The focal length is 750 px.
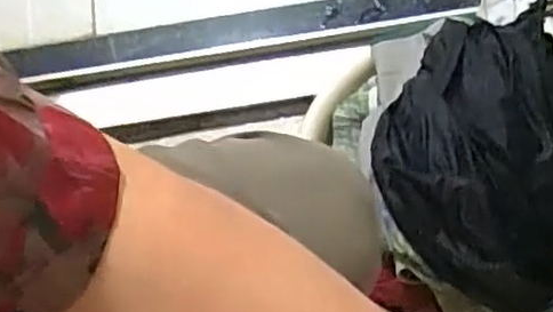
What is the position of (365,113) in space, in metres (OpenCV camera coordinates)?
(0.086, -0.041, 0.718)

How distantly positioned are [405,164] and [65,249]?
0.375m

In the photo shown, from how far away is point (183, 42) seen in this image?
841 mm

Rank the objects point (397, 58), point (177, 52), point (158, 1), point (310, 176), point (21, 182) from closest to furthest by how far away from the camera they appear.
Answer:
point (21, 182)
point (310, 176)
point (397, 58)
point (177, 52)
point (158, 1)

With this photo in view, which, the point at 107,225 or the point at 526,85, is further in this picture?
the point at 526,85

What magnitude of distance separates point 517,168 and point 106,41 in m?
0.495

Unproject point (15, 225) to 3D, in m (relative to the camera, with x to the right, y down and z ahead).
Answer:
(-0.085, 0.023, 0.258)

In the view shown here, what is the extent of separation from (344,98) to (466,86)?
0.151 meters

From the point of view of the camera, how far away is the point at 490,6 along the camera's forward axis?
28.40 inches

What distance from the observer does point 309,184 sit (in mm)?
356

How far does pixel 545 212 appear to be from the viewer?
58.8cm

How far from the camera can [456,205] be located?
59.3cm

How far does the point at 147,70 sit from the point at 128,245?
585 mm

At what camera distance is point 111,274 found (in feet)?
0.919

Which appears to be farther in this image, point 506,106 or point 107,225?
point 506,106

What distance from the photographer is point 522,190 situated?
1.939 feet

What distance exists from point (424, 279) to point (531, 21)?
0.804 ft

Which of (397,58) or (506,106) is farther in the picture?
(397,58)

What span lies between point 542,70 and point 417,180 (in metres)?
0.150

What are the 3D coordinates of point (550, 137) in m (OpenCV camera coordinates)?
(0.227, -0.015, 0.601)

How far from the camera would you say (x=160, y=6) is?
97.8cm

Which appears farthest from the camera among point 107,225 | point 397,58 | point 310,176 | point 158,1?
point 158,1

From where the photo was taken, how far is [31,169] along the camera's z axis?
259mm
